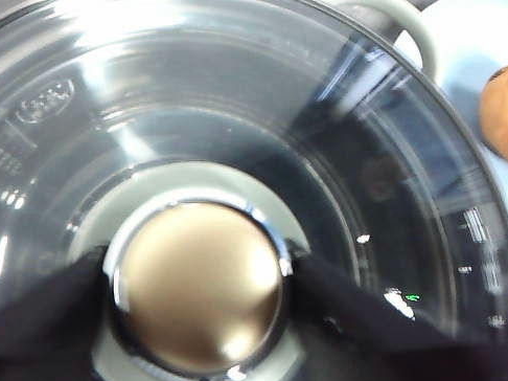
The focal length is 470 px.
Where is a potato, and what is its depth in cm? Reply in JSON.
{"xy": [501, 102], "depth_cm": 30.4}
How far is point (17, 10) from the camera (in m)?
0.153
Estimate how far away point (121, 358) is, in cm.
10.5
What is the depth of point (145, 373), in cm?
10.3
